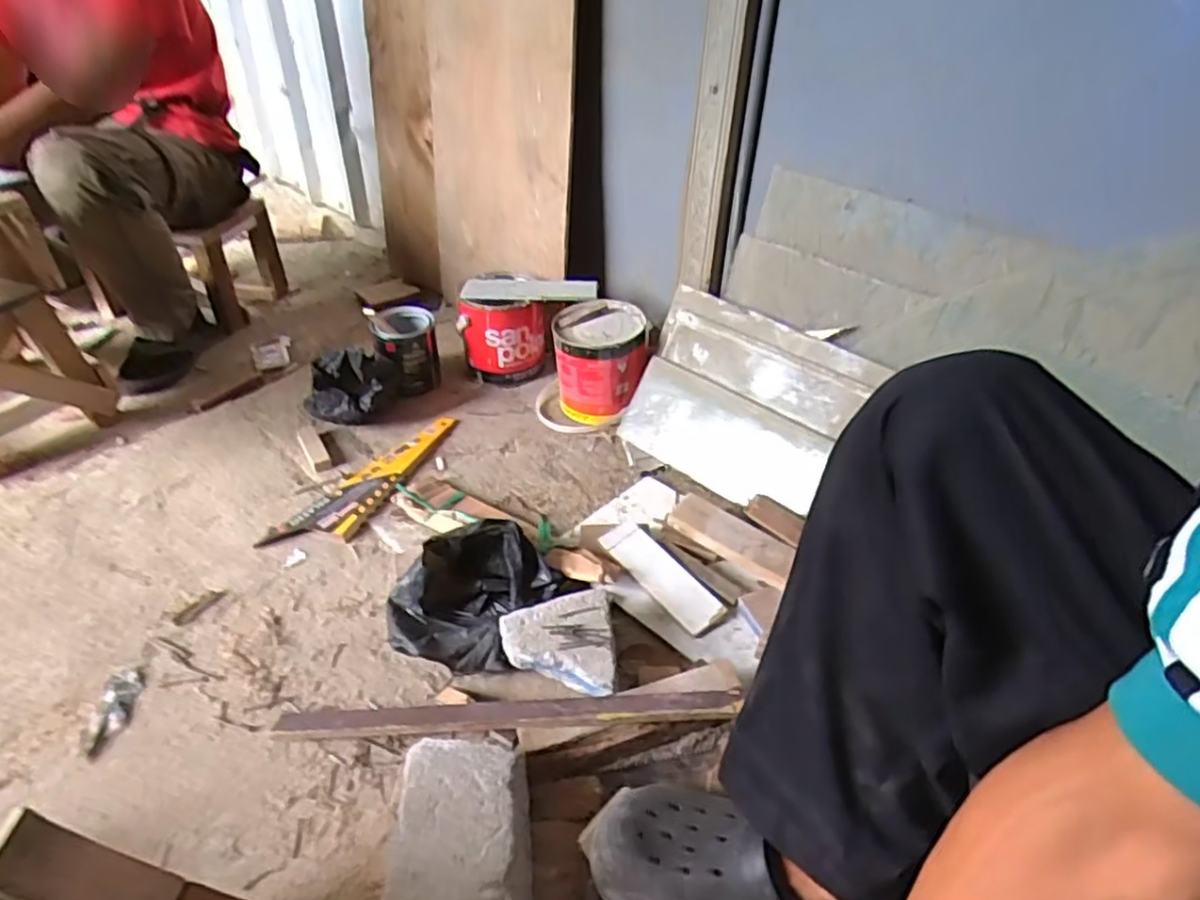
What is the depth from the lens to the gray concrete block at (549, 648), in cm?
78.5
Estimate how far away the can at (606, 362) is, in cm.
119.4
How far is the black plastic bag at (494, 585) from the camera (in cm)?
84.4
